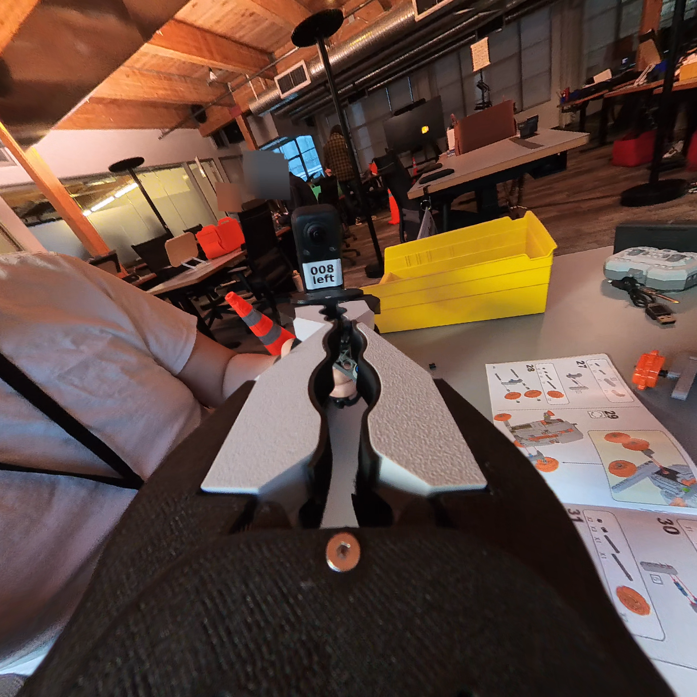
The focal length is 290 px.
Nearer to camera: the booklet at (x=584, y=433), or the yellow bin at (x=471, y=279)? The booklet
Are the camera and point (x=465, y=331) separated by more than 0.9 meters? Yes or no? No
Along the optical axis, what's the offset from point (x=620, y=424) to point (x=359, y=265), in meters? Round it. 3.32 meters
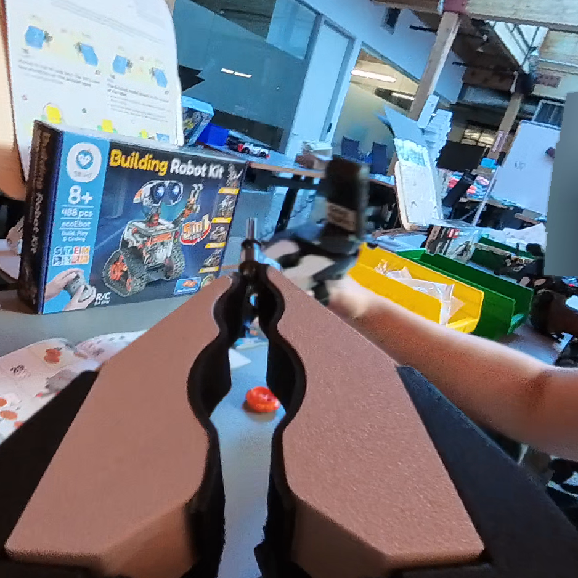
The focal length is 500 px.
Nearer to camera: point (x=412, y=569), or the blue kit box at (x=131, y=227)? Point (x=412, y=569)
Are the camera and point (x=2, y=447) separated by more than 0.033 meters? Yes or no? Yes
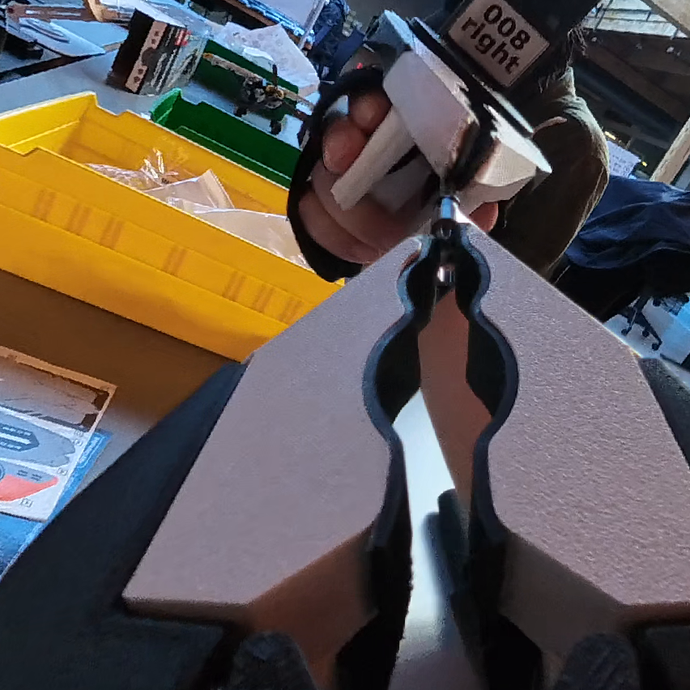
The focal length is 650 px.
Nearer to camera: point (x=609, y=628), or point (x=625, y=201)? Point (x=609, y=628)
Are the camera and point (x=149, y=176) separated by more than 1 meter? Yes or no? No
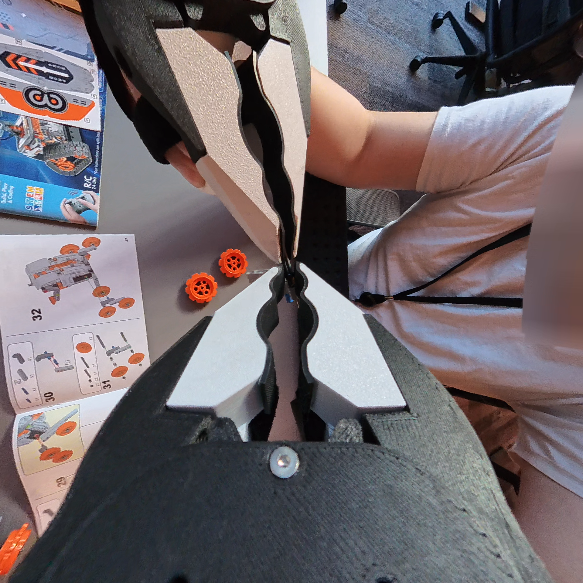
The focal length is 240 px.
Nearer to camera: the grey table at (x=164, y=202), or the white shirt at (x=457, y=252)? The grey table
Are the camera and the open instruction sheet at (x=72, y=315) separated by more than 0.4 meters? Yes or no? No
